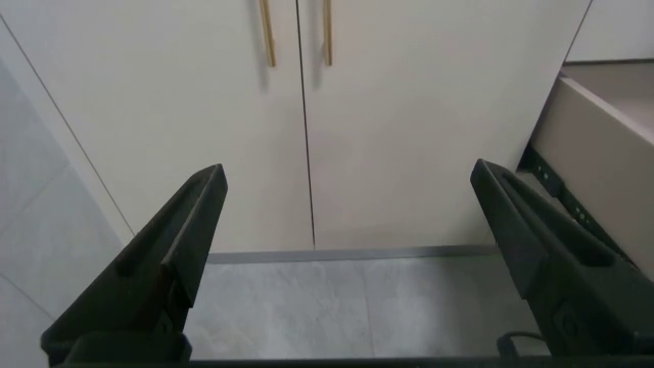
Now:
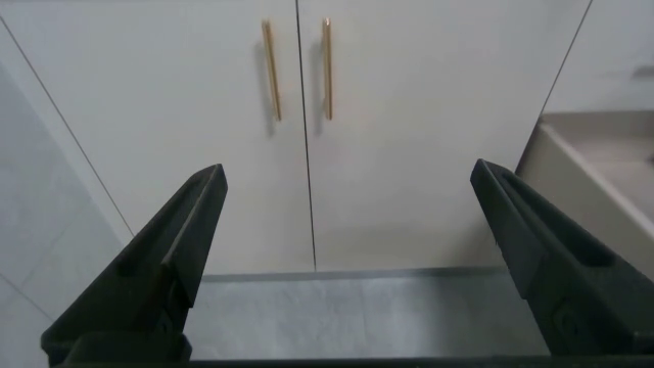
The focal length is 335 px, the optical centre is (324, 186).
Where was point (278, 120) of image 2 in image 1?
[272, 67]
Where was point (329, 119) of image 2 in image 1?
[328, 65]
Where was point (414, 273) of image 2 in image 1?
[419, 253]
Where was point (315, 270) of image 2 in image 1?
[314, 249]
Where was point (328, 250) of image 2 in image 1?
[328, 226]
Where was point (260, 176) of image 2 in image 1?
[253, 138]
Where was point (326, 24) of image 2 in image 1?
out of view
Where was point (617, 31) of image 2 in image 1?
out of view
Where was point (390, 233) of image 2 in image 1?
[395, 206]
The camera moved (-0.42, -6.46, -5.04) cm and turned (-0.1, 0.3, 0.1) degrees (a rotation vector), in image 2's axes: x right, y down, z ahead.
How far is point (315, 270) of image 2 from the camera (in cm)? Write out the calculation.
In image 1: (314, 249)
Lens distortion: small
Without the rotation = (314, 249) rotated by (0.1, -0.3, -0.1) degrees = (312, 248)
Parallax in y = 248 - 270 = -22 px
Pixels from centre = 248 - 186 = 62 px
Depth = (focal length * move down - pixels from centre * move ahead) / parallax = (335 * (-6.46) - 62 * (-5.04)) / (-22) = (-2164.1 - (-312.48)) / (-22) = -1851.62 / (-22) = 84.2 cm
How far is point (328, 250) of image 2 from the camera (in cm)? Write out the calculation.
In image 1: (328, 226)
Lens distortion: small
Without the rotation = (328, 226) rotated by (0.1, -0.3, -0.1) degrees = (326, 225)
Parallax in y = 225 - 250 = -25 px
Pixels from centre = 225 - 186 = 39 px
Depth = (focal length * move down - pixels from centre * move ahead) / parallax = (335 * (-6.46) - 39 * (-5.04)) / (-25) = (-2164.1 - (-196.56)) / (-25) = -1967.54 / (-25) = 78.7 cm
